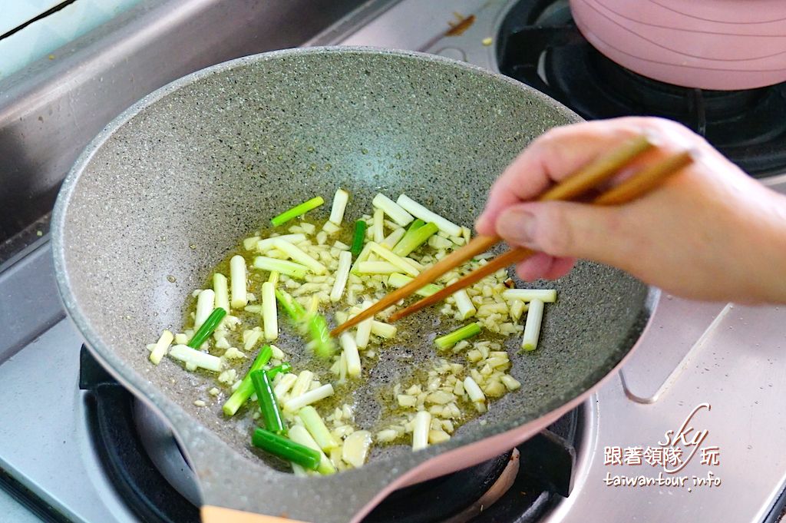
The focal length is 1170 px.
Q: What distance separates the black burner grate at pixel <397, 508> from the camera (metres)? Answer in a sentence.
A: I'd estimate 0.555 m.
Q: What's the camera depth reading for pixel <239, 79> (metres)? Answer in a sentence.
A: Pixel <239, 79> sits about 0.665 m away.
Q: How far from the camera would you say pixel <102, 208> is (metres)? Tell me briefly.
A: Around 0.609 m.
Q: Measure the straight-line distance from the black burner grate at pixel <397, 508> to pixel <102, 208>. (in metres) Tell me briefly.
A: Close to 0.219 m.
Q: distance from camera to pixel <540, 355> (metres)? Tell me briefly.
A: Estimated at 0.630 m.
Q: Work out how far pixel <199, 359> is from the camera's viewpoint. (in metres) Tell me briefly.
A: 0.625 m.
